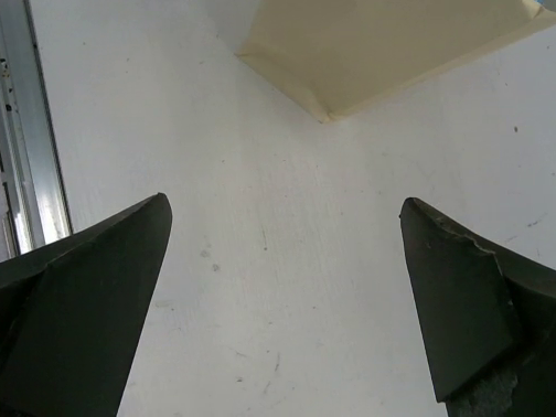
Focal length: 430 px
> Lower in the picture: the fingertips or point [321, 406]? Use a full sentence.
Point [321, 406] is lower in the picture.
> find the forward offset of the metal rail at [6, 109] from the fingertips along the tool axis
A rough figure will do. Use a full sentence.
In the pointing direction, the distance still to close between the jaws and the metal rail at [6, 109] is 17 centimetres.
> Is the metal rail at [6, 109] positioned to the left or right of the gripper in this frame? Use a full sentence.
With respect to the fingers, the metal rail at [6, 109] is located on the left.
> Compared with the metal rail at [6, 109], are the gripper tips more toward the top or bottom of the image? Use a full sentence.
The gripper tips are closer to the bottom edge than the metal rail at [6, 109].
